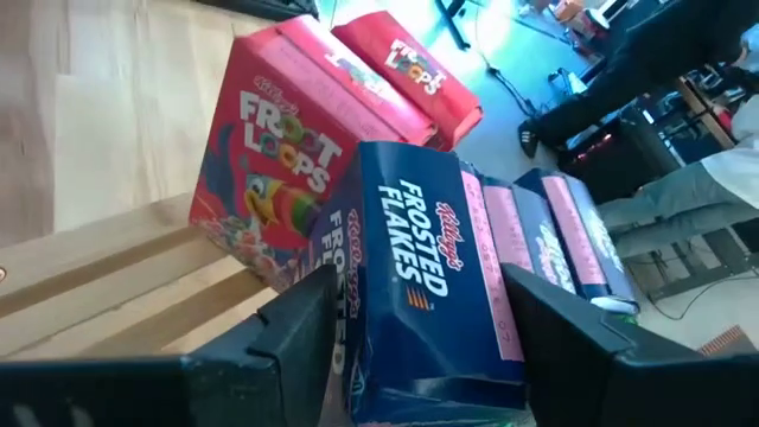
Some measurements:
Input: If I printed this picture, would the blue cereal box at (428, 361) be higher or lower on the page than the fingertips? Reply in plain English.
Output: In the picture, the blue cereal box at (428, 361) appears lower than the fingertips.
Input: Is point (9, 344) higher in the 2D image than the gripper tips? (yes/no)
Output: No.
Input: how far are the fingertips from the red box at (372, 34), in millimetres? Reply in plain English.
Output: Right now, the red box at (372, 34) is 109 millimetres from the gripper tips.
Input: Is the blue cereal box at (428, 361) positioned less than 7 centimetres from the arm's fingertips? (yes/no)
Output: yes
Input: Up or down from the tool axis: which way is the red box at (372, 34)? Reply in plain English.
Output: For pointing at the red box at (372, 34), the required vertical shift in the gripper's frame is up.
